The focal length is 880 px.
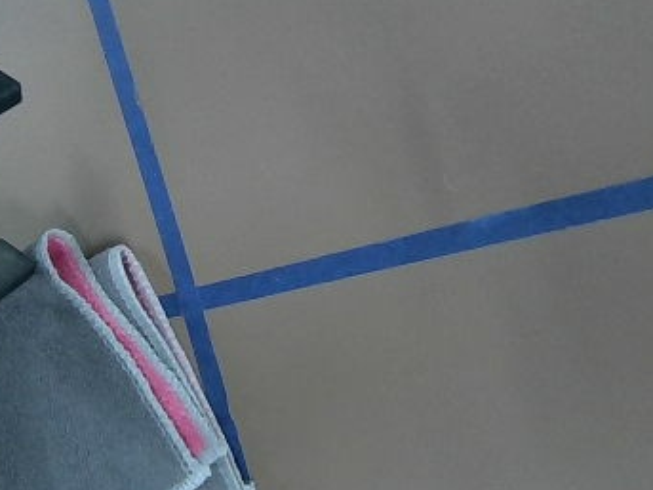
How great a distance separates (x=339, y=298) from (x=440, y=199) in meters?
0.053

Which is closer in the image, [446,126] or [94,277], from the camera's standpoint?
[446,126]

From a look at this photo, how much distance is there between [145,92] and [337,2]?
0.088 meters

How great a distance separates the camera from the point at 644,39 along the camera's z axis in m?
0.278

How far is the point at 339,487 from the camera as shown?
341mm

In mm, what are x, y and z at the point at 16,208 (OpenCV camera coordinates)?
(-138, -16, 383)

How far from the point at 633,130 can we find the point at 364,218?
93mm

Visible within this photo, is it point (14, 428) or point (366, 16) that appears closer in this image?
point (366, 16)

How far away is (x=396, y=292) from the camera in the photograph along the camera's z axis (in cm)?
32.0

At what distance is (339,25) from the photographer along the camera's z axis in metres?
0.312

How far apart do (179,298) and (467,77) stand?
0.143 m

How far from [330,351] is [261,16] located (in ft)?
0.418

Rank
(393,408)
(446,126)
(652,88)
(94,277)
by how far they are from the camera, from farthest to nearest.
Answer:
(94,277) > (393,408) > (446,126) > (652,88)

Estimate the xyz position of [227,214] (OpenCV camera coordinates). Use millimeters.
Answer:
(-39, -12, 341)

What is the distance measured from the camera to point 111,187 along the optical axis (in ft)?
1.182

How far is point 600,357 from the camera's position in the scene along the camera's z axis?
29.8 cm

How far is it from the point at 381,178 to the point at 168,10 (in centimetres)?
10.8

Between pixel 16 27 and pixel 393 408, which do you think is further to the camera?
pixel 16 27

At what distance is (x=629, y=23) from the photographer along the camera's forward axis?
27.9 centimetres

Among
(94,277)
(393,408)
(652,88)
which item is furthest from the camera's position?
(94,277)

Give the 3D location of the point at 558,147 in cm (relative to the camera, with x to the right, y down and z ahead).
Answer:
(7.4, -3.2, 29.2)

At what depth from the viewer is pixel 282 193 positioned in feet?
1.084

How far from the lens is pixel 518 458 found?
31.4 cm
